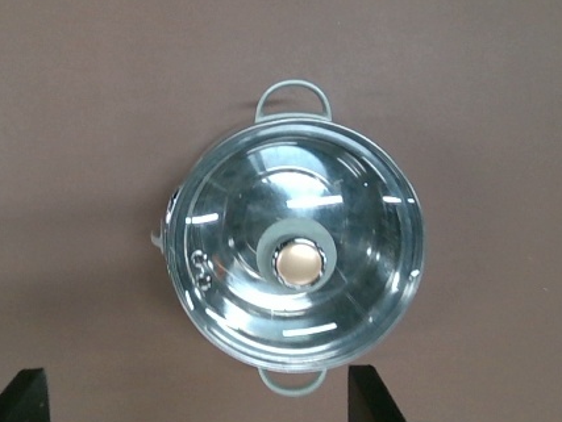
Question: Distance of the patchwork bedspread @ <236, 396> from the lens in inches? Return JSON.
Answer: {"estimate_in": null}

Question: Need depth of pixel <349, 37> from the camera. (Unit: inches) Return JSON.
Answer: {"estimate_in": 22.7}

